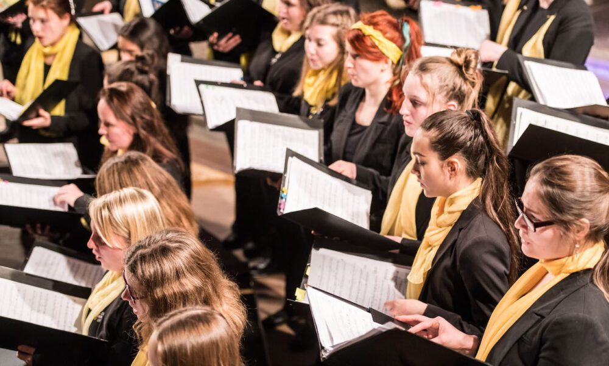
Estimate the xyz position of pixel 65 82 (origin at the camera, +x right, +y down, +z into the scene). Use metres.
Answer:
(-1.35, -0.57, 7.58)

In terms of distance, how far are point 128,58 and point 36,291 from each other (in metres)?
3.40

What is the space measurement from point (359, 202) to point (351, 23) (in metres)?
1.67

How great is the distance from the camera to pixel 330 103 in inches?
265

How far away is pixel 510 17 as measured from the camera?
6414 mm

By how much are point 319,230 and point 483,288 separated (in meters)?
1.01

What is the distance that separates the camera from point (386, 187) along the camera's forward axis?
578 cm

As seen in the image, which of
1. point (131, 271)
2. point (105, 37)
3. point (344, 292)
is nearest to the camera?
point (131, 271)

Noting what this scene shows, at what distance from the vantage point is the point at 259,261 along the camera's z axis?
884cm

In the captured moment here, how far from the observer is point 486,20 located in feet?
21.4

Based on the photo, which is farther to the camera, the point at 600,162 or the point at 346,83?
the point at 346,83

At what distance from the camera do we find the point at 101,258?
4.81 meters

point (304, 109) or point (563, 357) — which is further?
point (304, 109)

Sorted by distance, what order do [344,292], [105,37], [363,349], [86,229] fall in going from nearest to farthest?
[363,349] < [344,292] < [86,229] < [105,37]

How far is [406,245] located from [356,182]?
63cm

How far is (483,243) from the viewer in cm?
395

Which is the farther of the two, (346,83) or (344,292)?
(346,83)

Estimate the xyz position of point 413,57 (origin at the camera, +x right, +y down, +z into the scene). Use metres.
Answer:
(0.49, -0.56, 5.99)

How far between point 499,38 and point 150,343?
12.8 feet

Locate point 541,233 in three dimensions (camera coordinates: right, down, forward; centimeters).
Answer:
(60, 13, 342)

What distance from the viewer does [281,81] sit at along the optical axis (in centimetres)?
778

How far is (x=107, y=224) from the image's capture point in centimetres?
468

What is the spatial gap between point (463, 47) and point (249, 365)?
1868mm
